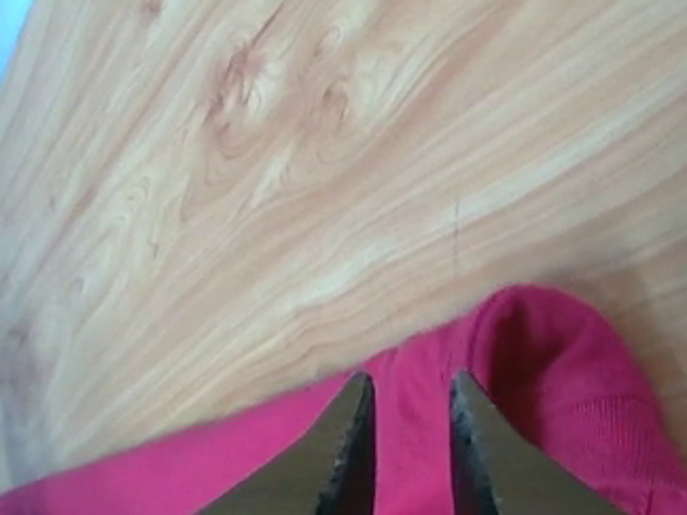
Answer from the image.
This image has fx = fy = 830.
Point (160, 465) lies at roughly 33.5 centimeters from the camera.
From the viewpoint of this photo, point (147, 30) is 33.4 centimeters away.
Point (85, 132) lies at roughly 39.4 centimeters from the camera.
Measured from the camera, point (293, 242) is 25.8 centimeters away.
